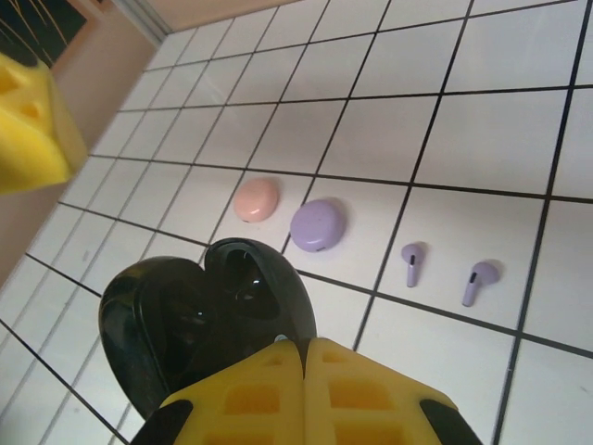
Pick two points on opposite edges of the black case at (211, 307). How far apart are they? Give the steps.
Physical size ≈ 5.1 cm
Edge pixels: (107, 356), (294, 269)
Size in the image = √((294 − 107)² + (356 − 269)²) = 206 px
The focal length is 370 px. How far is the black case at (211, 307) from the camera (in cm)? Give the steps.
Depth = focal length × physical size / size in the image = 370 × 5.1 / 206 = 9.2 cm
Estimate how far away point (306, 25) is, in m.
0.51
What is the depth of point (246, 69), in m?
0.54
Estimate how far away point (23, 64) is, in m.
0.11
